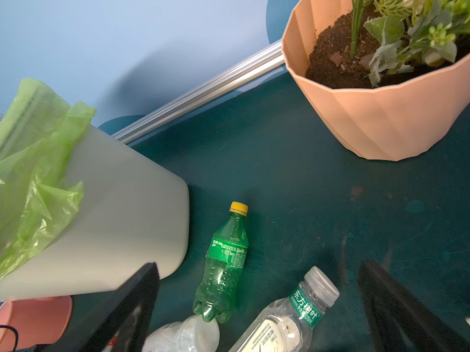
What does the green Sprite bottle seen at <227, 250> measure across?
5.8 centimeters.

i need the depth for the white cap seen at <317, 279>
24.9 centimeters.

